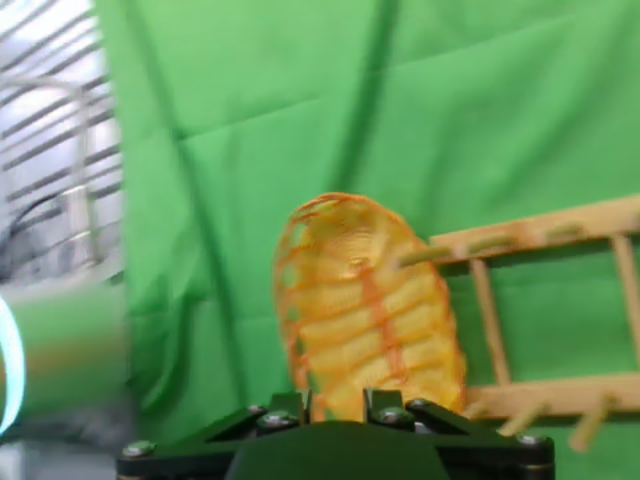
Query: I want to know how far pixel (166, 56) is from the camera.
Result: 406 mm
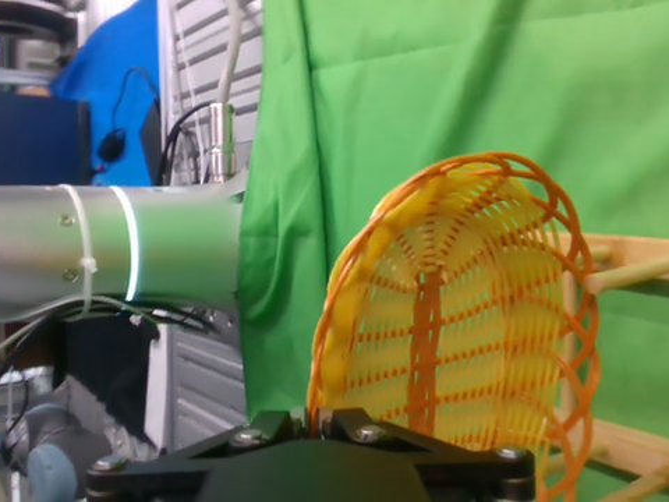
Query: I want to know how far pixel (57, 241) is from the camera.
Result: 521 mm
